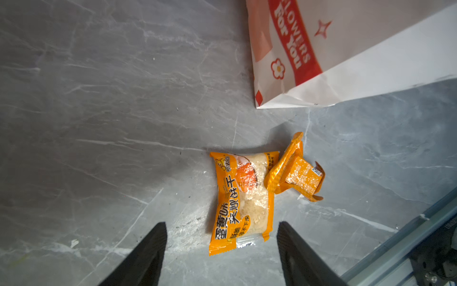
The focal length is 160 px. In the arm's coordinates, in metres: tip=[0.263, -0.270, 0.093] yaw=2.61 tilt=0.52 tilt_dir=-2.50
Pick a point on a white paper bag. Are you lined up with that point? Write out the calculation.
White paper bag: pixel (335, 51)
Where the gripper would land: (204, 190)
Error right in the picture ≈ 0.058 m
Error up in the picture ≈ 0.095 m
Picture right, in the arm's axes = (cos(yaw), sin(yaw)) = (cos(2.61), sin(2.61)) = (-0.862, 0.507)
Picture up, in the arm's axes = (-sin(yaw), cos(yaw)) = (-0.507, -0.862)
Move = error right × picture right + error up × picture up = 0.058 × (-0.862, 0.507) + 0.095 × (-0.507, -0.862) = (-0.098, -0.052) m
Target = tip + move = (0.263, -0.270) + (-0.098, -0.052) = (0.165, -0.322) m
Distance to move = √((-0.098)² + (-0.052)²) = 0.111 m
Lined up (within 0.02 m)? 0.111 ≥ 0.02, so no
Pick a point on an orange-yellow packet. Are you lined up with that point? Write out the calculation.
Orange-yellow packet: pixel (246, 201)
Where the gripper would land: (204, 190)
Error right in the picture ≈ 0.040 m
Error up in the picture ≈ -0.008 m
Picture right, in the arm's axes = (cos(yaw), sin(yaw)) = (cos(2.61), sin(2.61)) = (-0.862, 0.507)
Picture up, in the arm's axes = (-sin(yaw), cos(yaw)) = (-0.507, -0.862)
Move = error right × picture right + error up × picture up = 0.040 × (-0.862, 0.507) + (-0.008) × (-0.507, -0.862) = (-0.030, 0.027) m
Target = tip + move = (0.263, -0.270) + (-0.030, 0.027) = (0.233, -0.243) m
Distance to move = √((-0.030)² + 0.027²) = 0.040 m
Lined up (within 0.02 m)? 0.040 ≥ 0.02, so no
